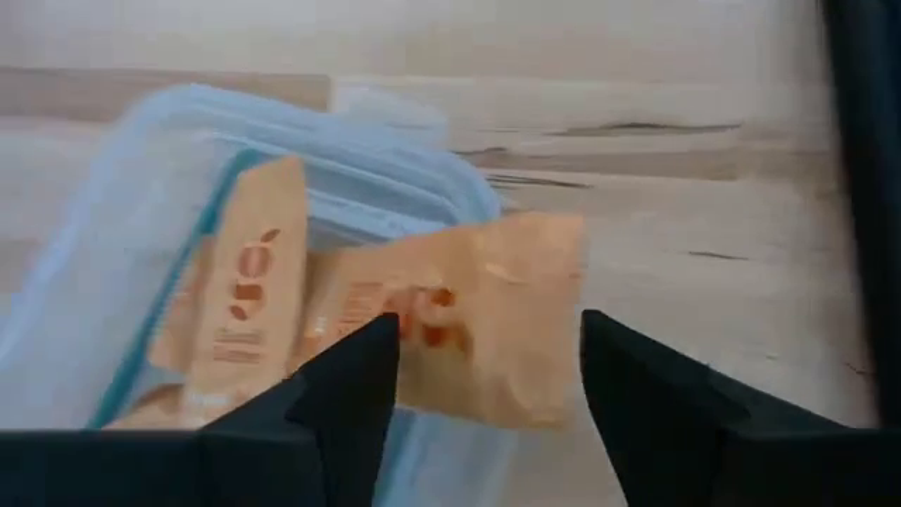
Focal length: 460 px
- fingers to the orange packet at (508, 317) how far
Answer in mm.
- Roughly 12 mm.
